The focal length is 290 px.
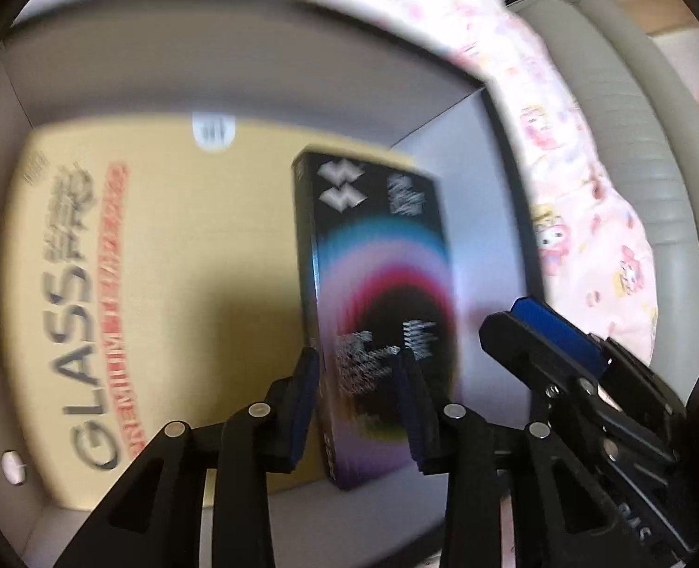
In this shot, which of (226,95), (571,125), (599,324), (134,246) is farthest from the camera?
(571,125)

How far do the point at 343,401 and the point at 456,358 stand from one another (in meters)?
0.08

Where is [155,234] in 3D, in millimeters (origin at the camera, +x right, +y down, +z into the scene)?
(-89, -23, 109)

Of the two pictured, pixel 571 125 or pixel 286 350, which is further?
pixel 571 125

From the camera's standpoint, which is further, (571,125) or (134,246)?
(571,125)

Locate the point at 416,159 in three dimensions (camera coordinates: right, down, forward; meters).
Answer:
(0.047, -0.088, 0.186)

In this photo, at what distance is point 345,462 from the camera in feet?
0.41

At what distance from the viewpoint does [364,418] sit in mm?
132

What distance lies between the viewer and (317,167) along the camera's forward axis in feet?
0.44

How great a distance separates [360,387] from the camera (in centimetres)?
13.3

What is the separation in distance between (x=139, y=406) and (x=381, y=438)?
0.12m

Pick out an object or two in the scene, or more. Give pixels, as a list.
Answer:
- grey padded headboard [638,133]
- rainbow ring [385,278]

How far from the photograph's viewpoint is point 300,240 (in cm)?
13.7

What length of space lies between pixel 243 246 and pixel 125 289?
0.199 ft

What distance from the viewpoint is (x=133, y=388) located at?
3.74 inches

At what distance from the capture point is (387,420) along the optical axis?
13.8 cm

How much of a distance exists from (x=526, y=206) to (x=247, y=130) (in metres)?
0.15

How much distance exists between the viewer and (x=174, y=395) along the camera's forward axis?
105mm
